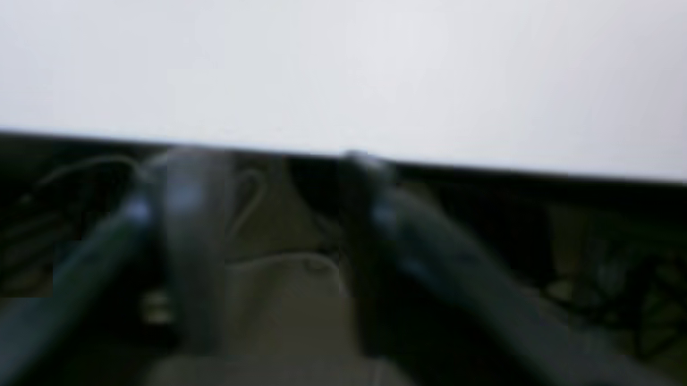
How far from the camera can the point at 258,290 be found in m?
1.001

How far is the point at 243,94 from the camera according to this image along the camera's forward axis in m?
0.167

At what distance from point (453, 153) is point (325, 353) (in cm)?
94.3

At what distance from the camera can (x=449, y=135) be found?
7.43 inches

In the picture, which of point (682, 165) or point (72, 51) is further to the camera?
point (682, 165)

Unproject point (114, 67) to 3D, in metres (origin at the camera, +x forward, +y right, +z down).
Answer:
(0.154, -0.075, -0.041)

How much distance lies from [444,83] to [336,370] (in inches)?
38.61

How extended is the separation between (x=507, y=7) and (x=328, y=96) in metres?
0.074

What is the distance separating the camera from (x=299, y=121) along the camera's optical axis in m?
0.173

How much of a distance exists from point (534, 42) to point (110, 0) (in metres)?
0.151

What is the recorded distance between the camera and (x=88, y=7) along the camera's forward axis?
0.495 feet

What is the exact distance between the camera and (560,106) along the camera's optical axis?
0.201m

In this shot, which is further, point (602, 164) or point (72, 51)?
point (602, 164)

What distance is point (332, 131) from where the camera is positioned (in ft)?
0.579

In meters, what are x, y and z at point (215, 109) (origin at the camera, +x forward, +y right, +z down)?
(0.165, -0.044, -0.028)

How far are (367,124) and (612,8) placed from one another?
105 millimetres

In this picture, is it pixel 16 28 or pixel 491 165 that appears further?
pixel 491 165

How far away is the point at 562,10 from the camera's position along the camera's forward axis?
0.197 m

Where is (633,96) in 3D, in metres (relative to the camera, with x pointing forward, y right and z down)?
(0.209, 0.112, -0.037)

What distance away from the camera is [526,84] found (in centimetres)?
19.6

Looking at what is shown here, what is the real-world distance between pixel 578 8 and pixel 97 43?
173 mm
